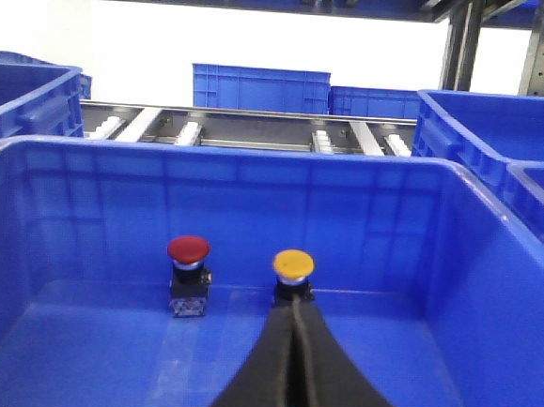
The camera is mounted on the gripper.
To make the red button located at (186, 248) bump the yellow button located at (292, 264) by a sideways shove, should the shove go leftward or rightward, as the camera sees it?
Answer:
rightward
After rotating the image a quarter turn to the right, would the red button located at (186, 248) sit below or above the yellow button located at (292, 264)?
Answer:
above
